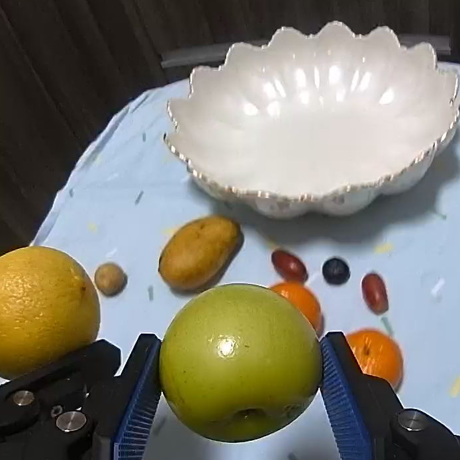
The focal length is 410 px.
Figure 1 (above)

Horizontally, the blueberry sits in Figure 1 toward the right.
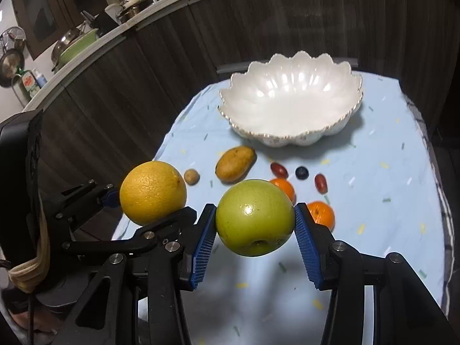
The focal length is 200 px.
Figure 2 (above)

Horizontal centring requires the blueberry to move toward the left.
